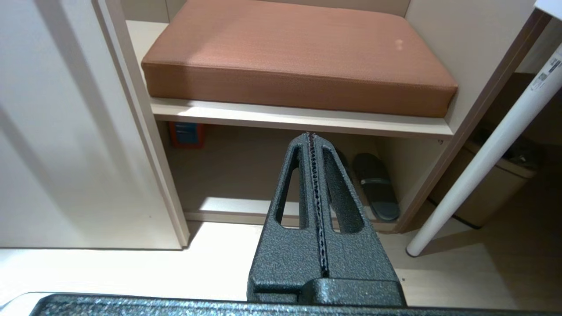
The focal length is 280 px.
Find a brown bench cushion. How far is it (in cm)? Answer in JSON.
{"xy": [240, 51], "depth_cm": 63.2}
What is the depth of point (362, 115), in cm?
65.3
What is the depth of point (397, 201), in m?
0.882
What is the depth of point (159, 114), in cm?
61.1
